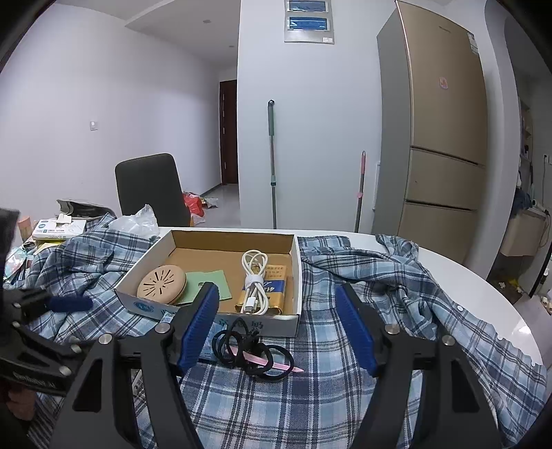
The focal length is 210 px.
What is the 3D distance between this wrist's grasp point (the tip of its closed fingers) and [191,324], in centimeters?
6.3

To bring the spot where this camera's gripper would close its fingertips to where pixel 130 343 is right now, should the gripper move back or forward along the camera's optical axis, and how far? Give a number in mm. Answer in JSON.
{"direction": "back", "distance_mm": 67}

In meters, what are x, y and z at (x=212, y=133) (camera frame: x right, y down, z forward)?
(-1.160, -1.799, 3.509)

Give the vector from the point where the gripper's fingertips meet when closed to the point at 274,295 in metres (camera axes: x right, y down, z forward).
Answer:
(-0.002, 0.045, 0.128)

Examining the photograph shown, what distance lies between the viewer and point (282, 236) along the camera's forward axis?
0.368m

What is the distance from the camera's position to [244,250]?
0.383 meters

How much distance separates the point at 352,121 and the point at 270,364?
137.2 centimetres

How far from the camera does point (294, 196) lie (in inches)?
55.80

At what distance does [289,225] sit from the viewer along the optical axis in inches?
59.19

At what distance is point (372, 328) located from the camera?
74 millimetres

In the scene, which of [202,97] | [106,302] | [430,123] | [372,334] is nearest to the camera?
[372,334]

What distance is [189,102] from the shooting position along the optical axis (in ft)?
8.433

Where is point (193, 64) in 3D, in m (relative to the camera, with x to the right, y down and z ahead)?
(-1.270, -2.595, 2.364)

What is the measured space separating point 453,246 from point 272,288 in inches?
45.62

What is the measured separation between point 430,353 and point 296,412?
144 mm

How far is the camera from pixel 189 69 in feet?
7.617

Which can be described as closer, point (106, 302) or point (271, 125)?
point (106, 302)

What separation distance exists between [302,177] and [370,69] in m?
0.905

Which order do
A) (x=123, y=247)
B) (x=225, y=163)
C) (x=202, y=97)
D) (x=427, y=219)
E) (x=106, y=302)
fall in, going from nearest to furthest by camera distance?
(x=106, y=302) → (x=123, y=247) → (x=427, y=219) → (x=202, y=97) → (x=225, y=163)

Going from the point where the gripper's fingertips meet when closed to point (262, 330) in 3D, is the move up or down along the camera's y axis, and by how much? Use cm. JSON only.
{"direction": "down", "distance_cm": 7.2}

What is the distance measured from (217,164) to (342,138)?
126.19 inches

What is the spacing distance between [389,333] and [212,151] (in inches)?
159.14

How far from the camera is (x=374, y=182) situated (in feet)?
4.249

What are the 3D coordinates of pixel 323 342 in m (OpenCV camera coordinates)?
(0.055, 0.127, 0.213)

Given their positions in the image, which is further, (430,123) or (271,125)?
(271,125)

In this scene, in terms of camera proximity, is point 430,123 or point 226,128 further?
point 226,128

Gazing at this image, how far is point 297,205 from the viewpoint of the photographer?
4.729 ft
